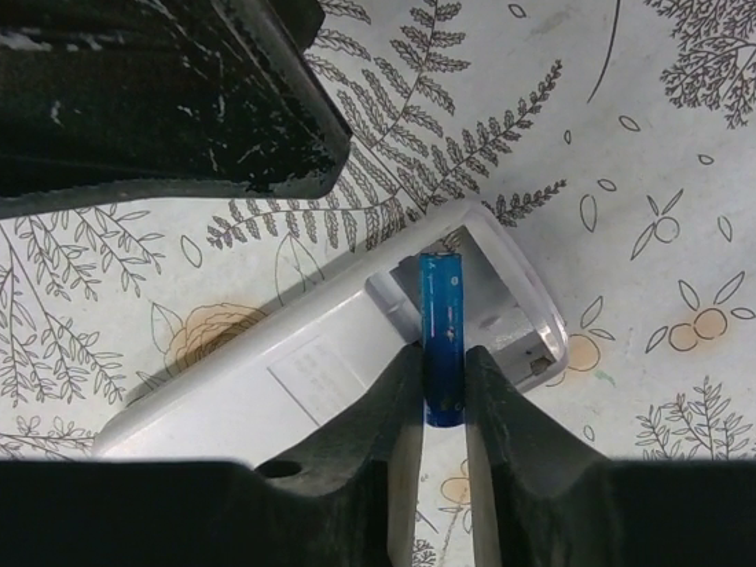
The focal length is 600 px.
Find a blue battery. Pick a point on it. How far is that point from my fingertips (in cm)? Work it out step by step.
Where the fingertips would meet: at (443, 358), depth ≈ 14.9 cm
Blue battery: at (443, 295), depth ≈ 13.2 cm
Ahead = object depth - fingertip depth = 13.2 - 14.9 = -1.7 cm
Right of the fingertips ≈ 0.0 cm
Down from the fingertips ≈ -1.6 cm
Distance = √(ahead² + right² + down²) = √((-1.7)² + 0.0² + (-1.6)²) = 2.3 cm
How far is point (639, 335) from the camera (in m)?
0.17
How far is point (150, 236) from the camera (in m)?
0.16
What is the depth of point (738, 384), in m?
0.17
